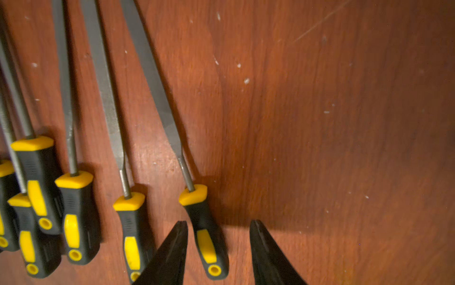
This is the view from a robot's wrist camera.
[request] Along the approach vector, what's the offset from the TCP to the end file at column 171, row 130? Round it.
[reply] 2 centimetres forward.
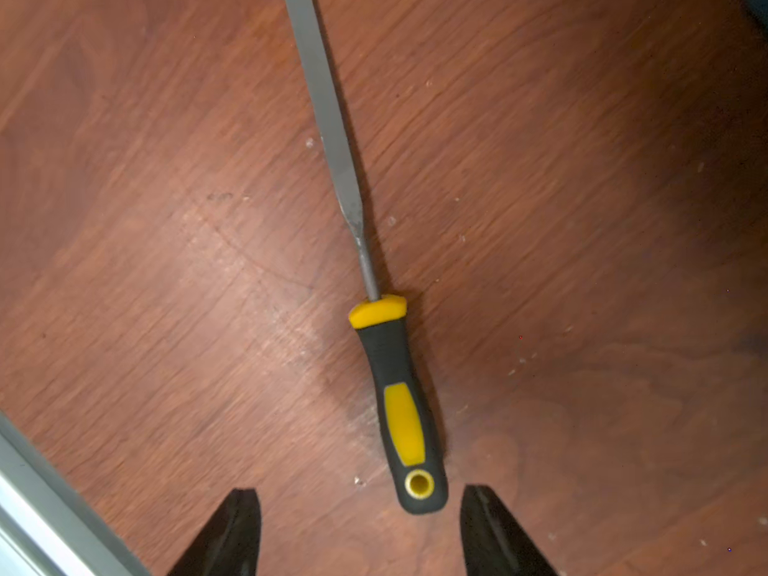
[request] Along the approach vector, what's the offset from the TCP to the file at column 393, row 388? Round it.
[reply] 4 centimetres forward.
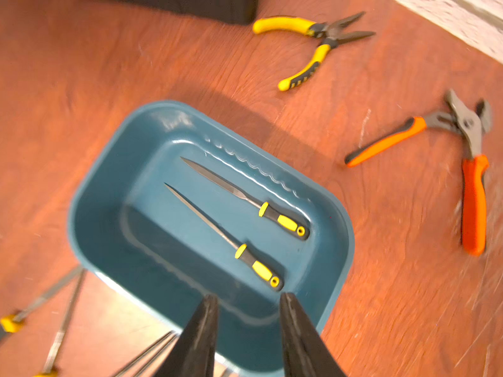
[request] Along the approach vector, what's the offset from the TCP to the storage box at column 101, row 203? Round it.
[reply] 13 centimetres forward.
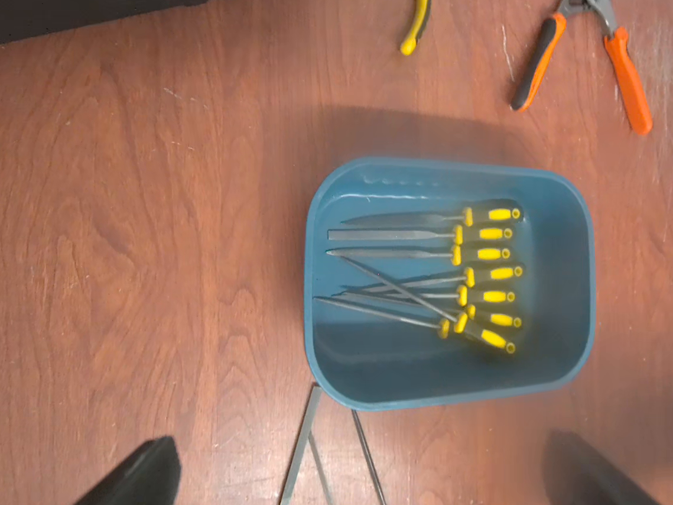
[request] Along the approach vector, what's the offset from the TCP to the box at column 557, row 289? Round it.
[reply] 24 centimetres forward.
